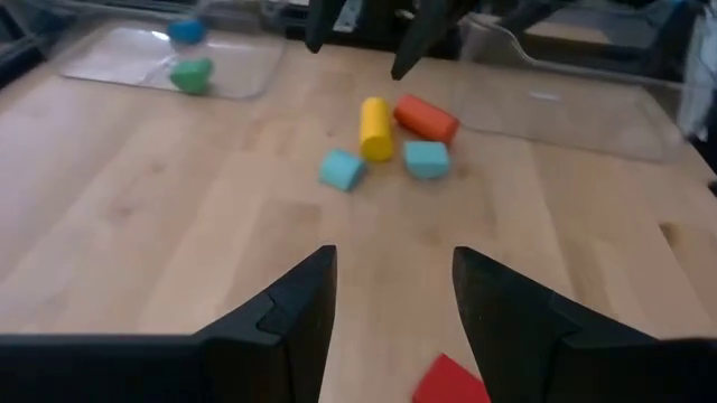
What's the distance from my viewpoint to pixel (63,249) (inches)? Maybe 9.7 in.
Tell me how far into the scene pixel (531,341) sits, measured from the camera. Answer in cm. Around 6.6 cm.
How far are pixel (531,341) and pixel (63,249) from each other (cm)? Around 29.7 cm.
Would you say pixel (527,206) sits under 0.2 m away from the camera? No.
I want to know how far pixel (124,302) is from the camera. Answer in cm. The camera is 22.4 cm from pixel (124,302).
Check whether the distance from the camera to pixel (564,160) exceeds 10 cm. Yes.
